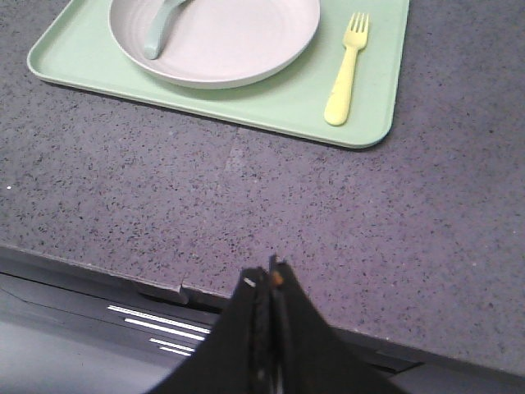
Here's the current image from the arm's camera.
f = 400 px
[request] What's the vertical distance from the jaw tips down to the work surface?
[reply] roughly 188 mm
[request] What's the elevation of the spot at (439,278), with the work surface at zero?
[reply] roughly 0 mm
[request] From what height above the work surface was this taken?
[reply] roughly 304 mm
